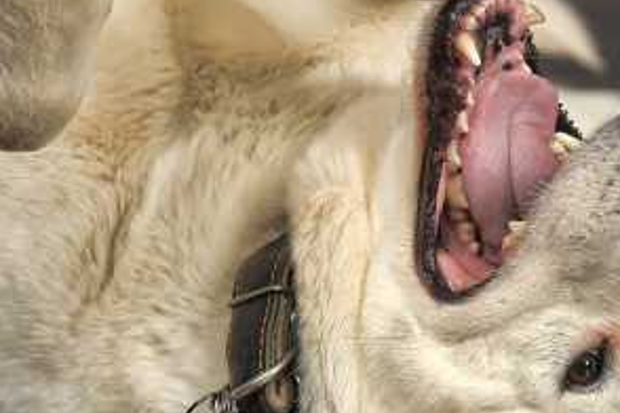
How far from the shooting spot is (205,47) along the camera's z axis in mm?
5435

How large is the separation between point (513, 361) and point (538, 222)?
133mm

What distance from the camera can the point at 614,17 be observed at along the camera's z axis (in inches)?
413

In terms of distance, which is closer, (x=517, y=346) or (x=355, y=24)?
(x=517, y=346)

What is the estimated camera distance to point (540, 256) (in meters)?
4.61

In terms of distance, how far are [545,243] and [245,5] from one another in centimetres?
98

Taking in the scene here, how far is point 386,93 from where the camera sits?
16.9 ft

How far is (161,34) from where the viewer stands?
5404 millimetres

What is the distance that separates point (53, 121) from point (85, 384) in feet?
0.97

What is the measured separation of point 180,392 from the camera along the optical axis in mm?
4927

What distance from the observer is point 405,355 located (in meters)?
4.62

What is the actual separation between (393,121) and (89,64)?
0.32 metres

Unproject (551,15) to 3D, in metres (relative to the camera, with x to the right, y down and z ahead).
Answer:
(0.32, -0.25, 6.57)

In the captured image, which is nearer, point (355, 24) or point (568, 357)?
point (568, 357)

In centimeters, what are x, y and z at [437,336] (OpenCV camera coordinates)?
(12, 12, 463)

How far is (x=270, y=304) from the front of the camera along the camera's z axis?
4733 millimetres

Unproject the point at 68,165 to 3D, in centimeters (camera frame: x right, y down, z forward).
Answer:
(-25, -4, 520)

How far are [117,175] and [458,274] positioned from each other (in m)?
0.60

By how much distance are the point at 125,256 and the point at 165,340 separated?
0.14 meters

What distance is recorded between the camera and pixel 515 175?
4872 mm
